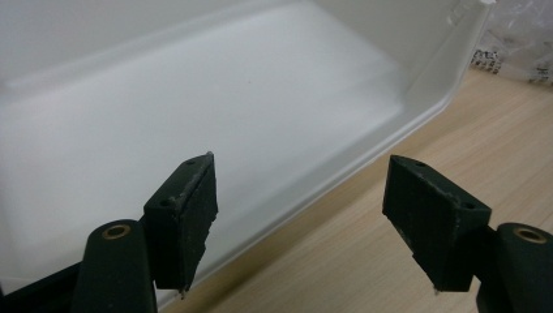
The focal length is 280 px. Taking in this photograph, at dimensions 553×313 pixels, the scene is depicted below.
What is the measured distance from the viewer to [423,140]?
7.71 inches

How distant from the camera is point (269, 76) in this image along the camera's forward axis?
223 mm

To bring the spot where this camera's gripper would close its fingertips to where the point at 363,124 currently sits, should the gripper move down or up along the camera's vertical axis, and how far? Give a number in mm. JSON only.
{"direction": "up", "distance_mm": 30}

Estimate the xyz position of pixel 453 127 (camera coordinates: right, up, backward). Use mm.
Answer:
(127, 21, -203)

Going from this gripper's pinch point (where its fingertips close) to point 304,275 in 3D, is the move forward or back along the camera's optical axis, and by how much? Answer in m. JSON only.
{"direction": "forward", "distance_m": 0.034}

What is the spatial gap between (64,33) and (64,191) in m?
0.121

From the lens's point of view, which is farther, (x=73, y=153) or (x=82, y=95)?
(x=82, y=95)

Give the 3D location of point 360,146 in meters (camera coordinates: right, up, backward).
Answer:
(0.056, 0.007, -0.188)

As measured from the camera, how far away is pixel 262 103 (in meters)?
0.208

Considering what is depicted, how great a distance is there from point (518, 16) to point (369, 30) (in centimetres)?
11.3

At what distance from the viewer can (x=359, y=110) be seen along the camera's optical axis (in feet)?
0.679

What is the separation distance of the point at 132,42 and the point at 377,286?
25.4cm

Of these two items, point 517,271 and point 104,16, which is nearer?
point 517,271

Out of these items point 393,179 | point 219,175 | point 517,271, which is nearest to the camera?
point 517,271

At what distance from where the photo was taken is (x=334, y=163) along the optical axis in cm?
18.1

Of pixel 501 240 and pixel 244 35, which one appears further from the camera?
pixel 244 35

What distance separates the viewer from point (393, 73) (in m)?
0.228

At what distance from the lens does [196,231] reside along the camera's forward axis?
78 mm

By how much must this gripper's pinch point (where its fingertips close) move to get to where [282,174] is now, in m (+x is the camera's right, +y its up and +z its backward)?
(-0.006, -0.003, -0.065)

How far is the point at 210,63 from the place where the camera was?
229 millimetres

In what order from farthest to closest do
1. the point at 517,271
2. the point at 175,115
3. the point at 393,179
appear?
the point at 175,115 > the point at 393,179 > the point at 517,271

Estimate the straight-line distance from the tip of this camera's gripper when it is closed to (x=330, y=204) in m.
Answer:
0.063

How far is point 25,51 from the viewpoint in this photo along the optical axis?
199 mm

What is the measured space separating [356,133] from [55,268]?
191mm

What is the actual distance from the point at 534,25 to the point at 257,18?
0.224 m

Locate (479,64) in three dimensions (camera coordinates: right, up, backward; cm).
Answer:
(16.7, 7.6, -23.1)

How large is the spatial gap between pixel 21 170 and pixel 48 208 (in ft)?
0.114
